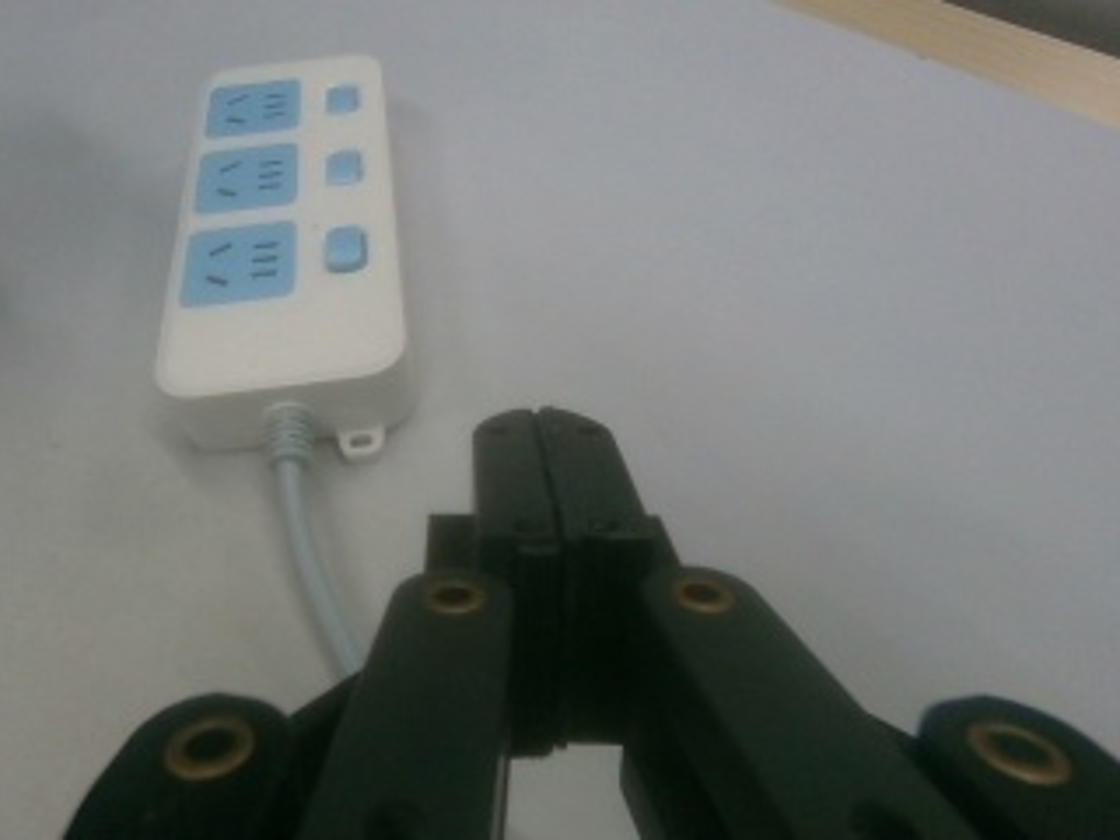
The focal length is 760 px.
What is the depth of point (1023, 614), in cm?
18.9
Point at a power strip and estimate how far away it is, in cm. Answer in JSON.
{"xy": [285, 316], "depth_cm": 21.9}
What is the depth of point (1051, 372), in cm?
23.1
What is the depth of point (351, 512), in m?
0.214
